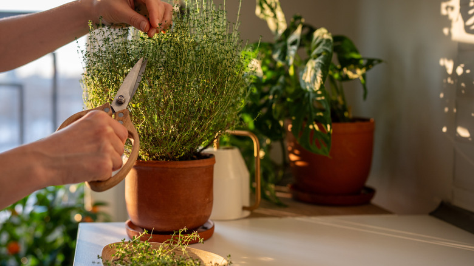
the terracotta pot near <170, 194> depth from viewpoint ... 1018 mm
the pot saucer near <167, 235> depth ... 1021 mm
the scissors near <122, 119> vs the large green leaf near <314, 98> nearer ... the scissors
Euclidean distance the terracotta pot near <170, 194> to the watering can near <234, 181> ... 220 mm
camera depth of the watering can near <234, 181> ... 1217 mm
